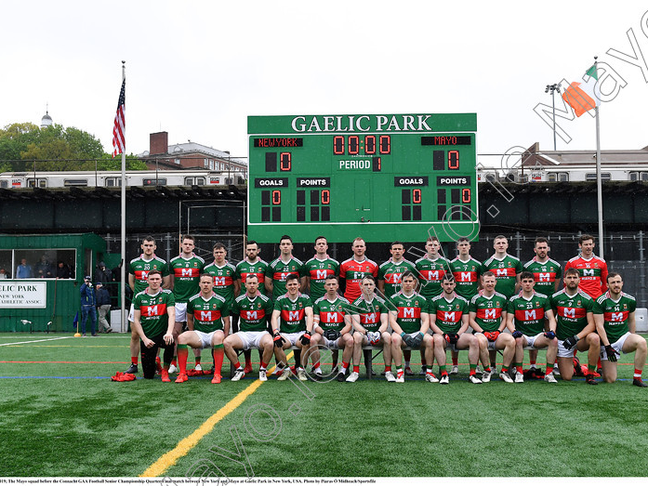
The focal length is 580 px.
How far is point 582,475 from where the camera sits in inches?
147

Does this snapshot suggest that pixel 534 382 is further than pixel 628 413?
Yes

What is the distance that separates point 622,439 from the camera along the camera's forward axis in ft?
15.2

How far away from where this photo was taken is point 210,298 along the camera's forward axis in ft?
26.5

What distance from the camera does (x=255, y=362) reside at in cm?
1012

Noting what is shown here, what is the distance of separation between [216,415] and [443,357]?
3287mm

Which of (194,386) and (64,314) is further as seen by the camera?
(64,314)

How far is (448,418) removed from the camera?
540 cm

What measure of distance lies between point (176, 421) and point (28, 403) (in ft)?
6.70

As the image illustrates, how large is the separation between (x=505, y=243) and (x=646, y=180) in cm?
1776

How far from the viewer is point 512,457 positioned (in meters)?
4.12

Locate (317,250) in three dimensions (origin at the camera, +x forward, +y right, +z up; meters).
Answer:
(8.68, -0.10, -0.11)

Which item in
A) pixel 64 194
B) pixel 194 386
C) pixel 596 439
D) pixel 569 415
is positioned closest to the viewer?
pixel 596 439

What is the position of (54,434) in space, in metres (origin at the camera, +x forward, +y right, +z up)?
(4.91, -2.24, -1.59)

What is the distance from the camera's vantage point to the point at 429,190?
16.9 metres

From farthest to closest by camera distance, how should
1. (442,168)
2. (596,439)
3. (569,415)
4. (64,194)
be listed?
1. (64,194)
2. (442,168)
3. (569,415)
4. (596,439)

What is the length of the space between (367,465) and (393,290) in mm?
4674

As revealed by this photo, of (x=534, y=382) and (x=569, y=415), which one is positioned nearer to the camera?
(x=569, y=415)

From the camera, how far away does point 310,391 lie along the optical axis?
689 cm

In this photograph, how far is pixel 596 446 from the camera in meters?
4.40

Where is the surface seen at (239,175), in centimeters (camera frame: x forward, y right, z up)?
(2717, -392, 315)

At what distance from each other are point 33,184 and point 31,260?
1016cm

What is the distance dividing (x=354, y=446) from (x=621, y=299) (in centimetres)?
490
